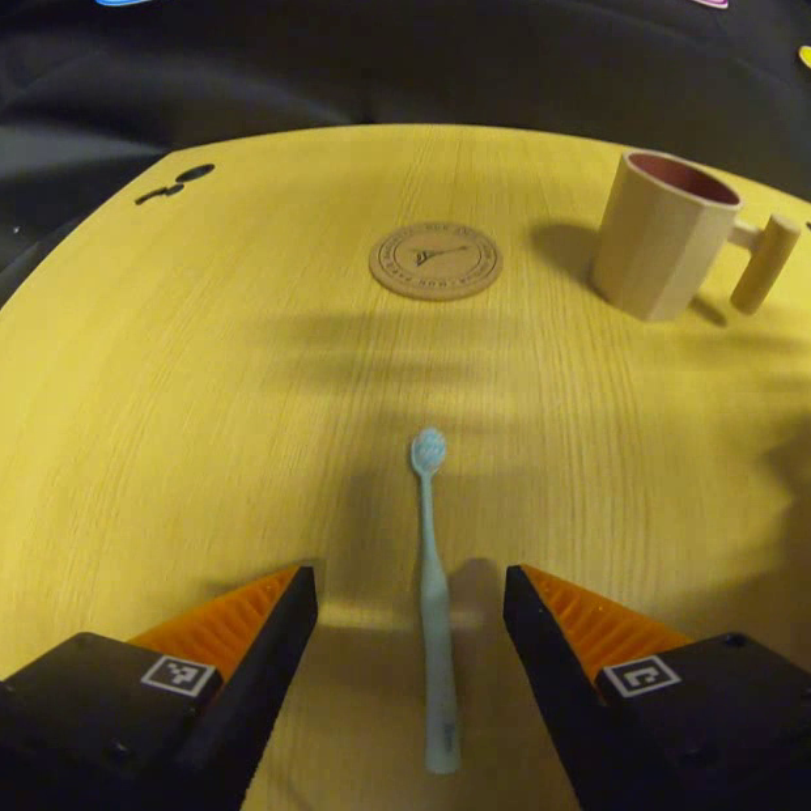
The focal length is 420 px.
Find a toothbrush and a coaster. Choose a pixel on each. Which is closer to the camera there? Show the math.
Toothbrush: pixel (433, 590), depth: about 14.8 cm
Coaster: pixel (436, 262), depth: about 27.1 cm
Compare the depths: 14.8 < 27.1
Closer to the camera: toothbrush
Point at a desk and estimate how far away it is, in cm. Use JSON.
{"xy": [166, 410], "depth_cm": 21.6}
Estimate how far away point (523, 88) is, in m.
0.369
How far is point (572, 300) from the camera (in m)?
0.245
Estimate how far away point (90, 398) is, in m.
0.225
